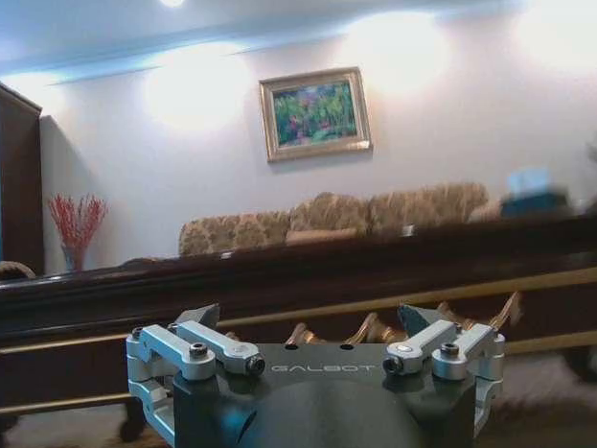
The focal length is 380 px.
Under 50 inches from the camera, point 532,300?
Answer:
Yes.
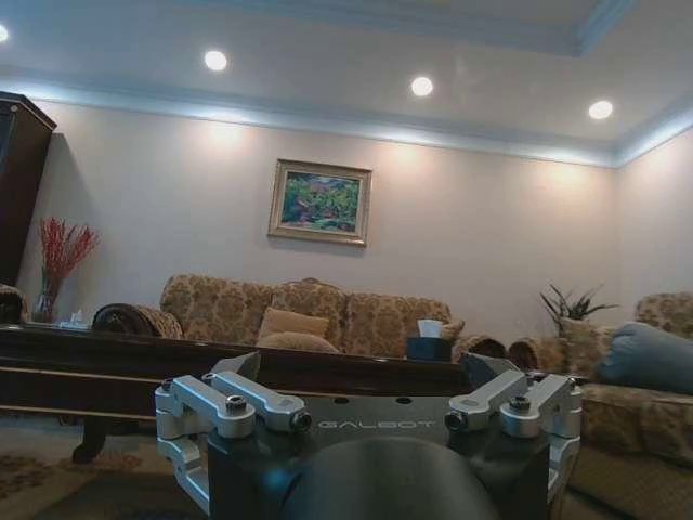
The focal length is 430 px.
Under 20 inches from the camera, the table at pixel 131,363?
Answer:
No.
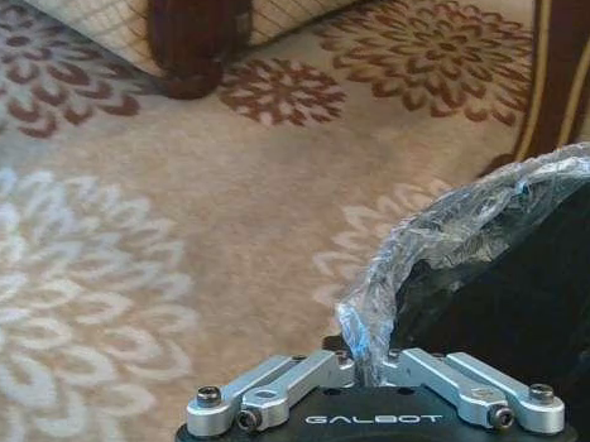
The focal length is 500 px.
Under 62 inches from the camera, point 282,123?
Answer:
Yes.
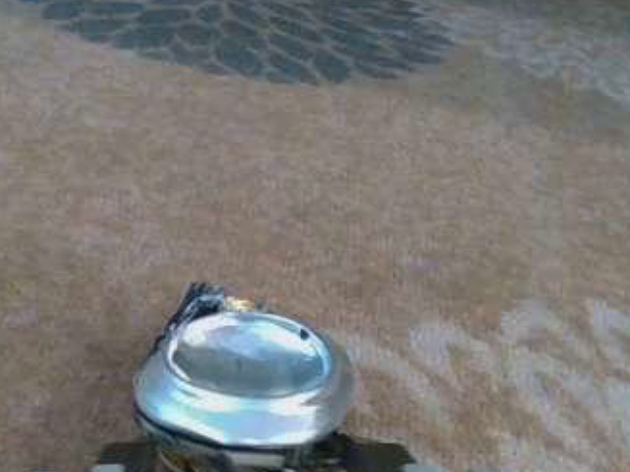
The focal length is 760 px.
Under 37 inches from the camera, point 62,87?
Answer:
Yes.
